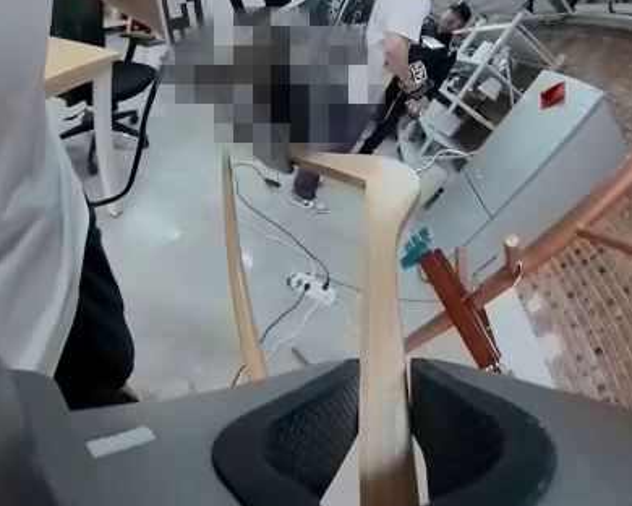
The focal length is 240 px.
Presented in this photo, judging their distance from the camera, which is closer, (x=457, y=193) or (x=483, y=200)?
(x=483, y=200)

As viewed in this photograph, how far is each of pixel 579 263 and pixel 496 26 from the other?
2.227 metres

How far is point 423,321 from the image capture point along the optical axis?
1338mm

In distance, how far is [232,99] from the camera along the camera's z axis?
0.178 m

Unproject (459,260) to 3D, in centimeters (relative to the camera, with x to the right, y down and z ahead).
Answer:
(23.3, 1.5, 35.5)

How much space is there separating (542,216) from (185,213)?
6.518 feet

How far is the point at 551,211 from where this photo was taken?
3.140ft

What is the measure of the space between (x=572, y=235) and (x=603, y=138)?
1.234 m

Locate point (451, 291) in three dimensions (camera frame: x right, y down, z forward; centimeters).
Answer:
(20.0, 6.1, 32.8)

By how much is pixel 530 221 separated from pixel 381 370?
1.525 meters

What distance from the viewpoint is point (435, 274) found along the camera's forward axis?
35.0 cm

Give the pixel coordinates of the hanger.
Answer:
(384, 318)

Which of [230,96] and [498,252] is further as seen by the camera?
[498,252]

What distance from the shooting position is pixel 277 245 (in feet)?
4.467

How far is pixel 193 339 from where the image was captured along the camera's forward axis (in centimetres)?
94.2

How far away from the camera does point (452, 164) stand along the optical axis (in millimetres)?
2341

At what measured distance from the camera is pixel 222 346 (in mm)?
962

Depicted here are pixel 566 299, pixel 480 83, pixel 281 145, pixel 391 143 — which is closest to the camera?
pixel 281 145
